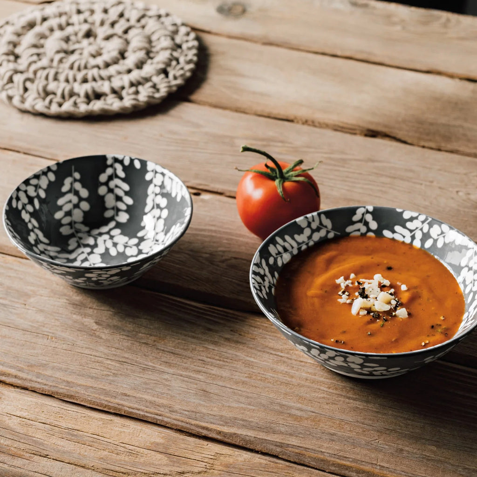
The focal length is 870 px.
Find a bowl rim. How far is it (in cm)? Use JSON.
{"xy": [93, 267], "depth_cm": 65.6}
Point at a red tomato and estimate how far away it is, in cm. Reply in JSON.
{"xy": [269, 197], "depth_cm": 72.0}
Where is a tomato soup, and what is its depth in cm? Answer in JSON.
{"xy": [370, 296], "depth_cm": 64.2}
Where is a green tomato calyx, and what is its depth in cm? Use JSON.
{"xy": [280, 172], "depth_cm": 72.7}
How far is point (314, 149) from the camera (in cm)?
86.0
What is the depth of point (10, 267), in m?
0.73
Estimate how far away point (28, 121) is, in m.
0.91
